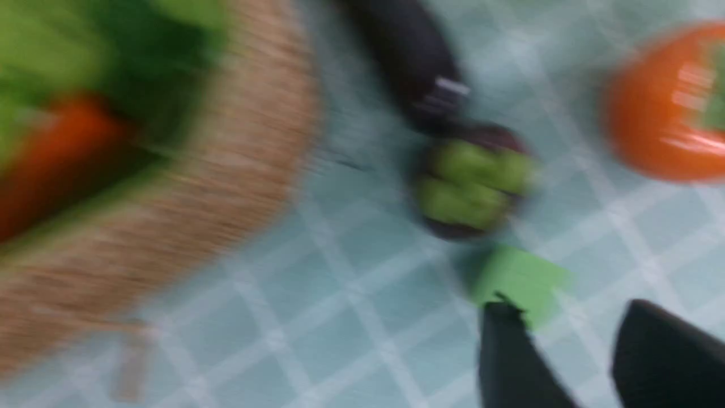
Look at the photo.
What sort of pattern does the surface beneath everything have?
It has a grid of pale crisscrossing lines.
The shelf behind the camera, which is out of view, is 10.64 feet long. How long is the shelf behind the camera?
10.64 feet
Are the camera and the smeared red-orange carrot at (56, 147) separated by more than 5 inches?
Yep.
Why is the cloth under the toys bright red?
The cloth isn't red; it's a pale blue-green with lighter lines.
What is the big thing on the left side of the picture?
A woven basket
